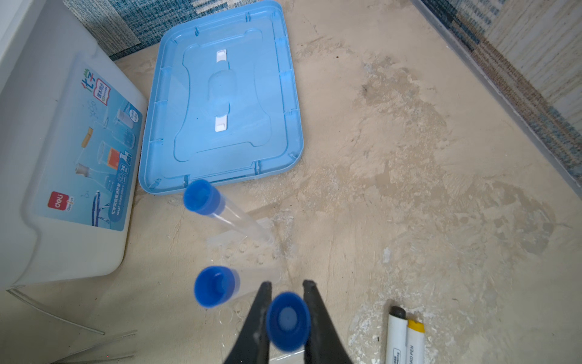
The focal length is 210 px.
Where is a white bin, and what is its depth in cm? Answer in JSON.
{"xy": [67, 92], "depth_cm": 22.7}
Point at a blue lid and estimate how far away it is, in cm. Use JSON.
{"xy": [223, 133], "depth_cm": 31.4}
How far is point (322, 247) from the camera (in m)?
0.24
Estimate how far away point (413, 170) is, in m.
0.25
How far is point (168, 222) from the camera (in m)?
0.28
